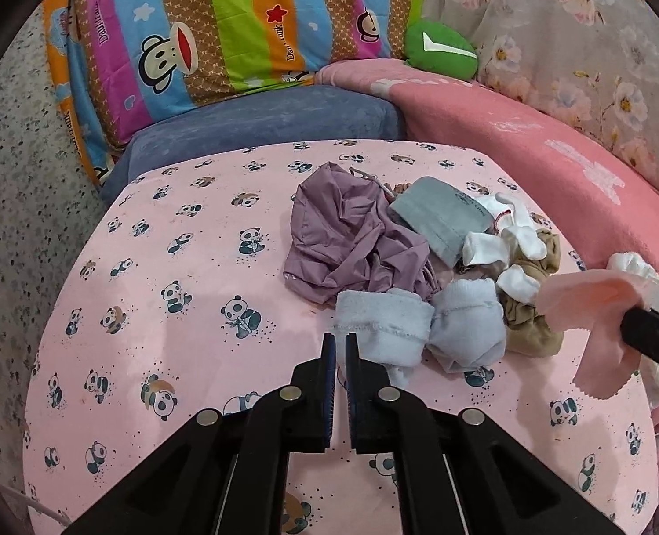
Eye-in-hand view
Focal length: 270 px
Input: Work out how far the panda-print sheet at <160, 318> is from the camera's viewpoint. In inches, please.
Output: 7.6 inches
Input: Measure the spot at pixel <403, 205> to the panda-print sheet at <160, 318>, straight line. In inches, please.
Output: 8.6 inches
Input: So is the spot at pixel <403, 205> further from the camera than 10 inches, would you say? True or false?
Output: false
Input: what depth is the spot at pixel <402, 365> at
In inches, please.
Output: 5.3 inches
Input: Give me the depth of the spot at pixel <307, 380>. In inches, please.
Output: 3.4 inches
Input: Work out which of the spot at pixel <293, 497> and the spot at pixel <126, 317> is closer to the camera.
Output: the spot at pixel <293, 497>
